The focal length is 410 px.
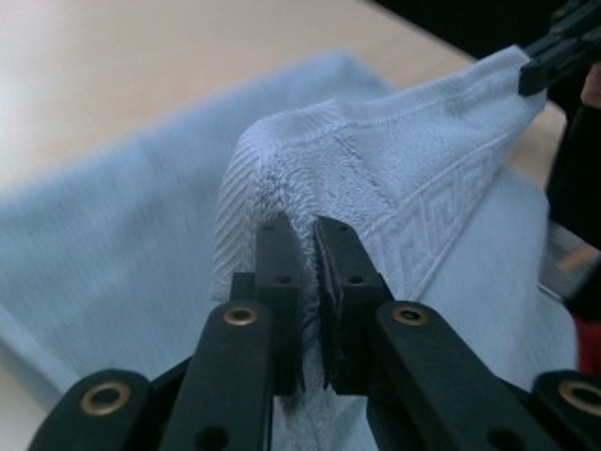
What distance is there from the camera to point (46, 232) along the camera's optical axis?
173 mm

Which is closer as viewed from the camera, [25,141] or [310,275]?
[310,275]

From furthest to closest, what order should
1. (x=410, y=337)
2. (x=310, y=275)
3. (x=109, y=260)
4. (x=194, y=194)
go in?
(x=194, y=194) > (x=109, y=260) > (x=310, y=275) > (x=410, y=337)

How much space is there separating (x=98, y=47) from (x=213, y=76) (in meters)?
0.083

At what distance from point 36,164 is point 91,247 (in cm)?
6.0

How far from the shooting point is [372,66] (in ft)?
1.337

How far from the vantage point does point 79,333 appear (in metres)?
0.162

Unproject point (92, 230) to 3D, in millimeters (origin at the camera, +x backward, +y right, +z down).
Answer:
(-184, -98, 2)

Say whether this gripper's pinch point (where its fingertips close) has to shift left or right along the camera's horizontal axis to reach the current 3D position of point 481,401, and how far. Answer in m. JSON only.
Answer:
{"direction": "right", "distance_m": 0.024}

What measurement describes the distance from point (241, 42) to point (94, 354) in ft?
0.955

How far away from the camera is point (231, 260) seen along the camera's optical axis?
0.119 m

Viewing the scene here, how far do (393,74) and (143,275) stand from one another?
1.098 feet

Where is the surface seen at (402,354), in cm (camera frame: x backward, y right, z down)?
(-6.2, 1.5, 1.9)

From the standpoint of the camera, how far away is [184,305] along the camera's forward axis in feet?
0.623

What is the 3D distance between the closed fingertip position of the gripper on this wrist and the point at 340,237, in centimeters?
2.1

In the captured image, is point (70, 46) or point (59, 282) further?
point (70, 46)

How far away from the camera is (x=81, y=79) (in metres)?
0.249

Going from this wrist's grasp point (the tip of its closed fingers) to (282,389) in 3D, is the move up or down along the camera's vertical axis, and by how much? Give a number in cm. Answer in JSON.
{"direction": "down", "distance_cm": 2.3}

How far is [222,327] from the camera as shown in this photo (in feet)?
0.220

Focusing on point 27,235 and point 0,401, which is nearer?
point 0,401

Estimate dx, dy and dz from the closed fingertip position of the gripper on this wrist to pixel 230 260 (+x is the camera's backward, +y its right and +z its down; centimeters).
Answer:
(-0.6, -2.0, 0.3)

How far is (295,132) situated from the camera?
14.2 cm

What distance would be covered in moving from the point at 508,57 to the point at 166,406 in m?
0.303

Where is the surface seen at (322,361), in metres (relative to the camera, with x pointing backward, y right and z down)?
(-0.088, 0.004, 0.029)

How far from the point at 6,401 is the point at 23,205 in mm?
84

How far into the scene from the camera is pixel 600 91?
36.9cm

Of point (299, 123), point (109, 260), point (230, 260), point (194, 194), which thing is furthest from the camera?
point (194, 194)
